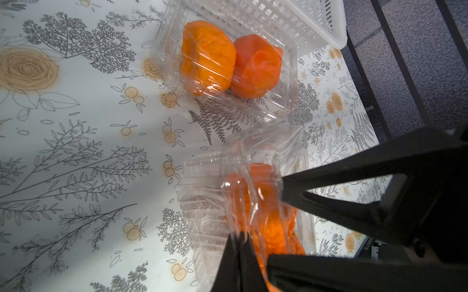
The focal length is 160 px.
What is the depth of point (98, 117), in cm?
15.9
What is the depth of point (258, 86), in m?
0.20
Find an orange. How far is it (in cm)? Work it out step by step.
Pixel: (208, 49)
Edge pixels: (182, 57), (235, 59)
Size in the image = √((235 − 182)² + (59 − 57)²) = 53 px
Real size ≈ 5.7 cm
Depth = focal length × real size / size in the image = 160 × 5.7 / 53 = 17.2 cm
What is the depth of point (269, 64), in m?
0.20
